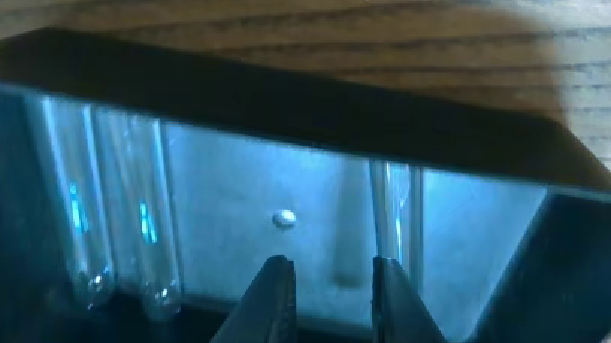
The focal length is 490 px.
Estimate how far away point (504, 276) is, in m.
0.170
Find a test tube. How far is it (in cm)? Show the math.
Position in the image: (398, 178)
Edges: (375, 225), (422, 225)
Span in pixels = 422 - 375 = 47 px
Physical span ≈ 1.5 cm
Distance = focal length × physical span / span in pixels = 490 × 1.5 / 47 = 15.6 cm
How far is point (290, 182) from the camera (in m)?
0.160
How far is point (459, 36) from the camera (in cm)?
12.9
